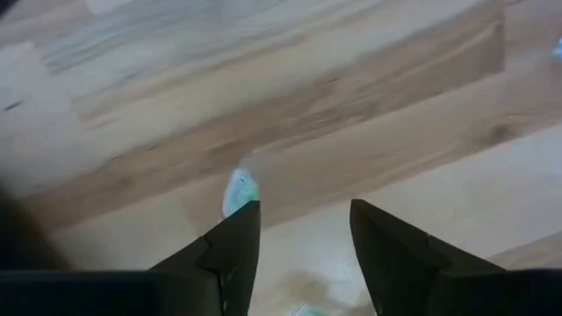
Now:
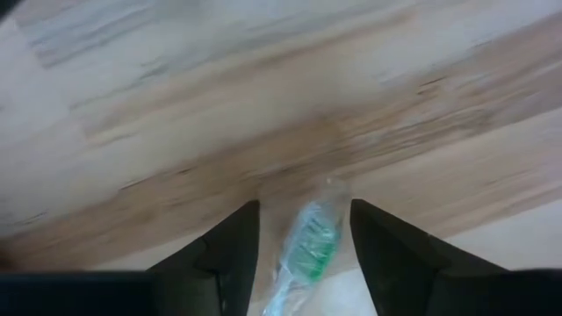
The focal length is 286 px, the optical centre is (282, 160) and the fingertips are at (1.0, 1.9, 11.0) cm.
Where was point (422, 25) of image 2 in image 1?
[317, 42]
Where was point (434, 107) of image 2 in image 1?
[333, 99]
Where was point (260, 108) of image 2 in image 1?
[207, 101]
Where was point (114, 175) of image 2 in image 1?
[103, 150]
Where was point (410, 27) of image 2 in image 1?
[307, 44]
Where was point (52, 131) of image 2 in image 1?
[57, 118]
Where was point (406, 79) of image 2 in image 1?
[310, 79]
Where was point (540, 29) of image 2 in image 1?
[403, 44]
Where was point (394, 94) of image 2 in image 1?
[303, 90]
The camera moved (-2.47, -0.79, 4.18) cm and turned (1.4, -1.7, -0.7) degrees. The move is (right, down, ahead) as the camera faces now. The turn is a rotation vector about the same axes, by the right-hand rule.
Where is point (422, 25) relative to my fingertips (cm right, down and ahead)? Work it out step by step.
Match in image 1: (317, 42)
Lens distortion: small
Without the rotation = (317, 42) rotated by (-1.4, 1.7, 0.7) degrees = (327, 50)
Disparity in x = 327 - 422 = -95 px
Pixels from centre = 327 - 282 = 45 px
Depth = (focal length * move right - pixels from centre * move ahead) / disparity = (286 * (-2.47) - 45 * 4.18) / (-95) = (-706.42 - 188.1) / (-95) = -894.52 / (-95) = 9.4 cm
Right of the camera = (x - centre x) * depth / focal length = (422 - 282) * 9.4 / 286 = 4.6 cm
Down from the camera = (y - centre y) * depth / focal length = (25 - 160) * 9.4 / 286 = -4.4 cm
From the fingertips = (right, down, depth) - fingertips = (4.6, -4.4, 9.4) - (1.0, 1.9, 11.0) = (3.6, -6.3, -1.6) cm
Between the fingers? no
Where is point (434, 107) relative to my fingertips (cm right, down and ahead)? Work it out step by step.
Match in image 1: (333, 99)
Lens distortion: small
Without the rotation = (333, 99) rotated by (-1.4, 1.7, 0.7) degrees = (342, 107)
Disparity in x = 342 - 434 = -92 px
Pixels from centre = 342 - 282 = 60 px
Depth = (focal length * move right - pixels from centre * move ahead) / disparity = (286 * (-2.47) - 60 * 4.18) / (-92) = (-706.42 - 250.8) / (-92) = -957.22 / (-92) = 10.4 cm
Right of the camera = (x - centre x) * depth / focal length = (434 - 282) * 10.4 / 286 = 5.5 cm
Down from the camera = (y - centre y) * depth / focal length = (107 - 160) * 10.4 / 286 = -1.9 cm
From the fingertips = (right, down, depth) - fingertips = (5.5, -1.9, 10.4) - (1.0, 1.9, 11.0) = (4.5, -3.8, -0.6) cm
Between the fingers? no
